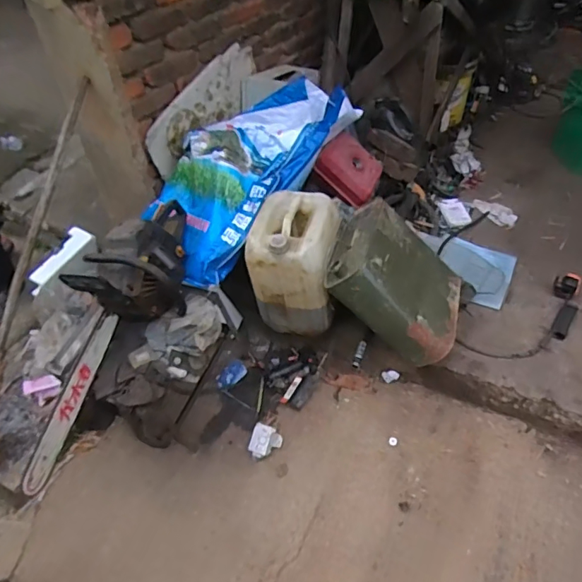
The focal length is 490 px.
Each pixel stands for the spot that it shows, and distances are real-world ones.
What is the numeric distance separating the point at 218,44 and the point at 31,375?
1353mm

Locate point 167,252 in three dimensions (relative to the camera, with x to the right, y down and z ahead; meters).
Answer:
(-0.342, -0.107, 1.365)

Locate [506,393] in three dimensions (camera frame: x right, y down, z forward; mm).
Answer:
(616, 292, 1408)

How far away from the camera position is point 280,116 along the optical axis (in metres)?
1.738

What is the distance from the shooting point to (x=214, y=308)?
139.3 cm

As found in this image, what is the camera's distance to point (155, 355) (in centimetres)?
133.7

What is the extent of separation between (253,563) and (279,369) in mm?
573

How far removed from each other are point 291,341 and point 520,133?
1571mm

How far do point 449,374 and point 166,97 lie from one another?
123.5 centimetres

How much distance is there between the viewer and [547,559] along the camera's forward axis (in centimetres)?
121.6

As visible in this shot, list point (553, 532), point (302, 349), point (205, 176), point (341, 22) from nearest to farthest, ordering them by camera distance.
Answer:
1. point (553, 532)
2. point (205, 176)
3. point (302, 349)
4. point (341, 22)

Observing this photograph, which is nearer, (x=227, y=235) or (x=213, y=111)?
(x=227, y=235)

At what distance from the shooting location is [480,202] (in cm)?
197.5

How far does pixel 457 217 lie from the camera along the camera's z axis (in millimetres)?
1901

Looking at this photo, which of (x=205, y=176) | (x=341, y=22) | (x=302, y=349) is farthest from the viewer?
(x=341, y=22)

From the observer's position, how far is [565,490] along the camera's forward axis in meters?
1.307

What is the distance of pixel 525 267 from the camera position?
171.9 centimetres

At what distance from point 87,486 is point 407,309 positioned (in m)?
1.131

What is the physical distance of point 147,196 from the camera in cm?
163.8

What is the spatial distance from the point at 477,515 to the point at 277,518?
537 mm

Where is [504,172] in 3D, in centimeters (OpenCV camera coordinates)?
(92.6, -51.3, 213.0)

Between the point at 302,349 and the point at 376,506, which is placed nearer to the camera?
the point at 376,506

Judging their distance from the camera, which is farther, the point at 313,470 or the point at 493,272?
the point at 493,272
